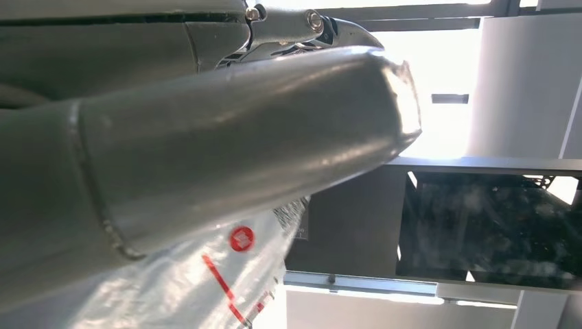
Input: Could you estimate how far the spot at (390, 34) is from the camera, in cm?
Output: 227
Input: What is the depth value of the spot at (304, 226), in cm?
Output: 36
Input: Give me the direct distance from the spot at (304, 226) to the spot at (390, 34). Report lengths in cm.
Output: 233
